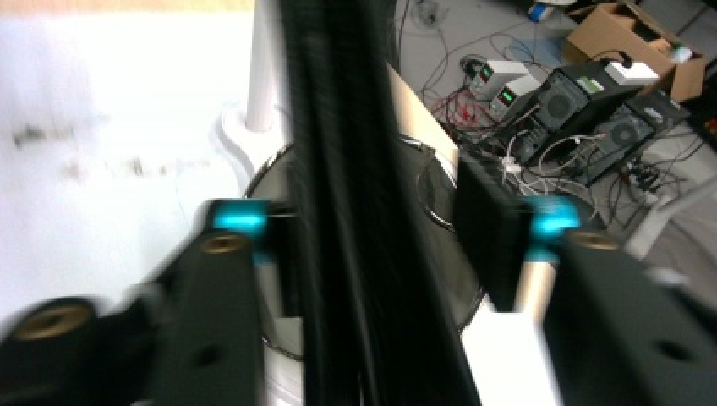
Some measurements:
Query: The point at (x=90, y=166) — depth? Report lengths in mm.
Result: approximately 253mm
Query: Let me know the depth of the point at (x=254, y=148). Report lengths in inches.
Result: approximately 11.3in
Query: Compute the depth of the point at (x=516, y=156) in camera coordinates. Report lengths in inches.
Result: approximately 57.2in
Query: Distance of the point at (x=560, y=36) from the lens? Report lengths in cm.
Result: approximately 240.4cm
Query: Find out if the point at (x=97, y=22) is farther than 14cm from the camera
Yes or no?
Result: yes
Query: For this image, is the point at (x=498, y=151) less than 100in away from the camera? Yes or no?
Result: yes
